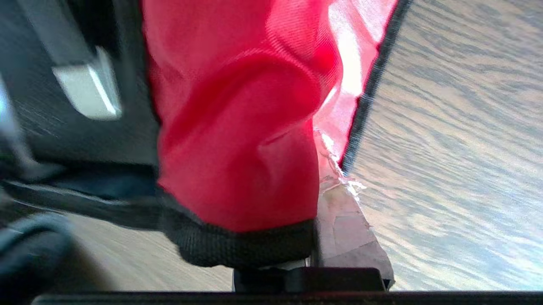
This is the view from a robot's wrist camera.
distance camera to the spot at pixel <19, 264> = 15 in
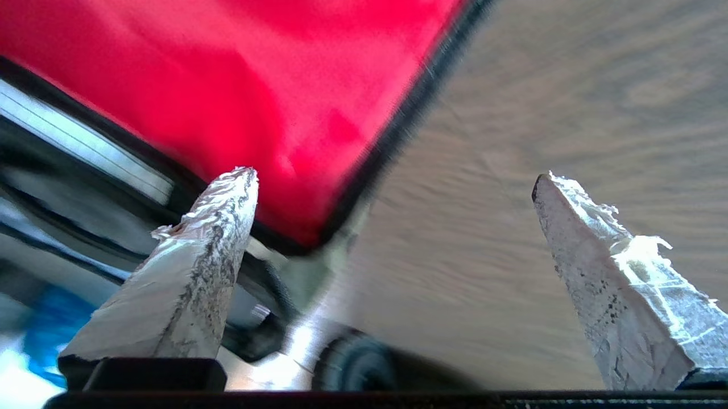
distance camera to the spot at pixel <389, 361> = 23 in
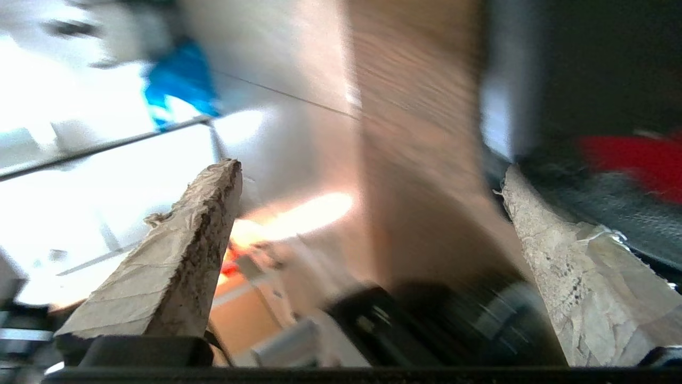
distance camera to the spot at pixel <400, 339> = 16 in
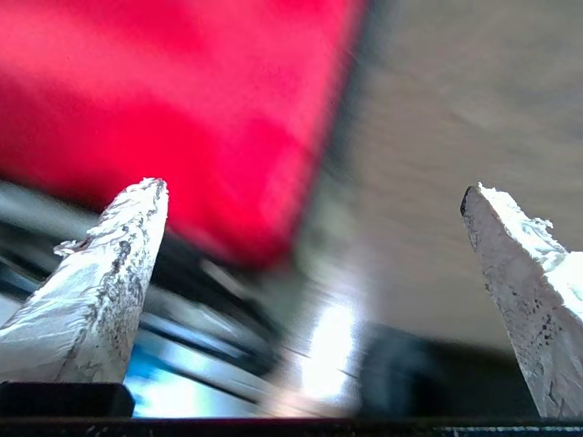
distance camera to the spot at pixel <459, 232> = 13 in
